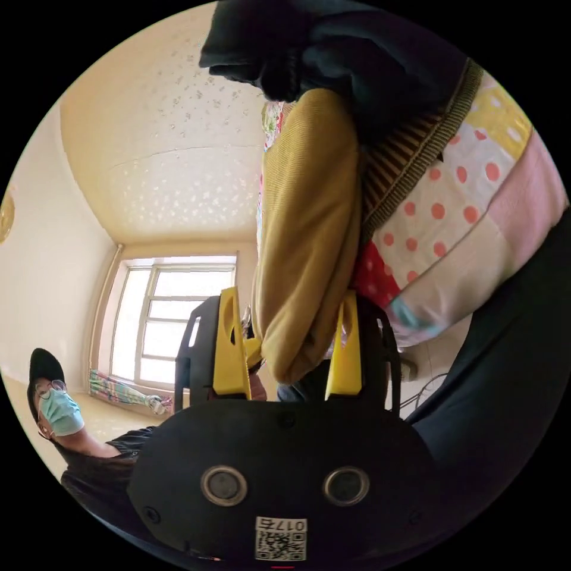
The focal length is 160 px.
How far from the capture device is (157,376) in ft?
5.914

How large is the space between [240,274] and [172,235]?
132.5cm

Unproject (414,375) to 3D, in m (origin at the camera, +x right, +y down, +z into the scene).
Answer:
(0.909, 0.582, 0.859)

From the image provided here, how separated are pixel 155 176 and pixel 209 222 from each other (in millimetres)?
996

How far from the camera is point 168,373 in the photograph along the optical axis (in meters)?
1.853

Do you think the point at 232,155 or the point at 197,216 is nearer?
the point at 232,155

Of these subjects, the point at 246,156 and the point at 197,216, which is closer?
the point at 246,156

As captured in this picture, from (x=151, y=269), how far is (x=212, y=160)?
7.021 feet

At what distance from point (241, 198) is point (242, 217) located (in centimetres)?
32.2

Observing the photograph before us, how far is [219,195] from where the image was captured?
1.753m

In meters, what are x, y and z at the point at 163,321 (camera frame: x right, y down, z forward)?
(-1.839, 0.454, 2.112)

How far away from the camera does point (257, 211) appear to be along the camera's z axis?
2.037 meters

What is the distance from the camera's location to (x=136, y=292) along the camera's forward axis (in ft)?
7.311

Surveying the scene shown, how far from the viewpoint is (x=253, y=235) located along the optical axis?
2.436 m

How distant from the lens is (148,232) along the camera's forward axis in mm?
2040

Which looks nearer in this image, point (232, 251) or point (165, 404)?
point (165, 404)

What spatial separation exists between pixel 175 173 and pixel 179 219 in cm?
74.9

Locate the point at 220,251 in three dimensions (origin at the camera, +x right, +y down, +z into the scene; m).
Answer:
(-0.986, -0.605, 2.387)

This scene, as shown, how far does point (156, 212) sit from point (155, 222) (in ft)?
0.754

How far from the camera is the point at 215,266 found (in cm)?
245.7

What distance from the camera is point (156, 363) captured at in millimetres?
1871
